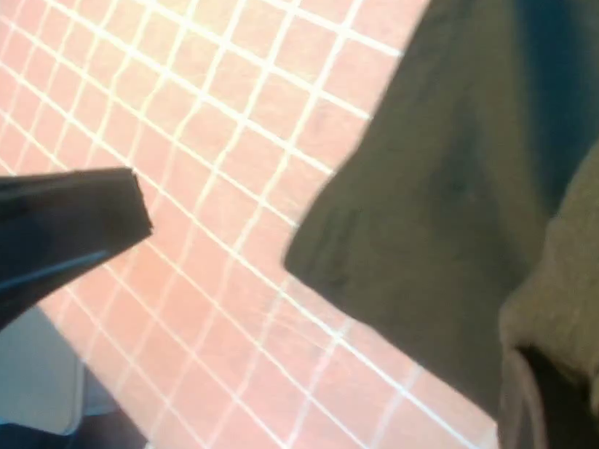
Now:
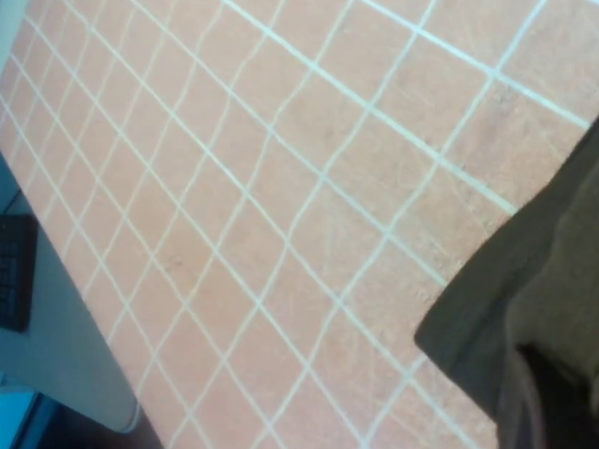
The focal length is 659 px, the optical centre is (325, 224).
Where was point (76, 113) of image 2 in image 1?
[12, 150]
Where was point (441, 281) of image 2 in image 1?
[295, 225]
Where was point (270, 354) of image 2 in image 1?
[188, 300]
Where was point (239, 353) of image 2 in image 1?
[165, 305]
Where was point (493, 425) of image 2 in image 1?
[333, 307]
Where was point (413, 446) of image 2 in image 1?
[287, 334]
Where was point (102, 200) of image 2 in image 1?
hidden
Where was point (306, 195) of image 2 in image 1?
[204, 185]
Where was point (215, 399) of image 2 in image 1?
[151, 343]
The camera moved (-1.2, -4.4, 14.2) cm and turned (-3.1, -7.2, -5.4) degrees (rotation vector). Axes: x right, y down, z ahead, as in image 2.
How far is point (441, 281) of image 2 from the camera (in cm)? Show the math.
In image 1: (295, 225)
Lens distortion: small
Without the rotation = (295, 225) rotated by (3.1, 7.2, 5.4) degrees = (380, 190)
Shift in y = 190 - 281 = -91 px
Pixels from centre = 190 - 224 = -34 px
Depth = (focal length * move down - pixels from centre * move ahead) / shift = (659 * (-4.4) - (-34) * 14.2) / (-91) = (-2899.6 - (-482.8)) / (-91) = -2416.8 / (-91) = 26.6 cm
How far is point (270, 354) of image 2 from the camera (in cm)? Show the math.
In image 1: (188, 300)
Lens distortion: small
Without the rotation = (188, 300) rotated by (3.1, 7.2, 5.4) degrees = (268, 254)
Shift in y = 254 - 354 = -100 px
Pixels from centre = 254 - 224 = 30 px
Depth = (focal length * move down - pixels from centre * move ahead) / shift = (659 * (-4.4) - 30 * 14.2) / (-100) = (-2899.6 - 426) / (-100) = -3325.6 / (-100) = 33.3 cm
